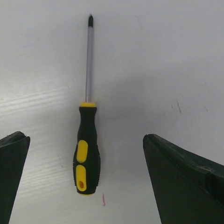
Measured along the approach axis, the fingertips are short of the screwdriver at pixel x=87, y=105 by 6.5 centimetres.
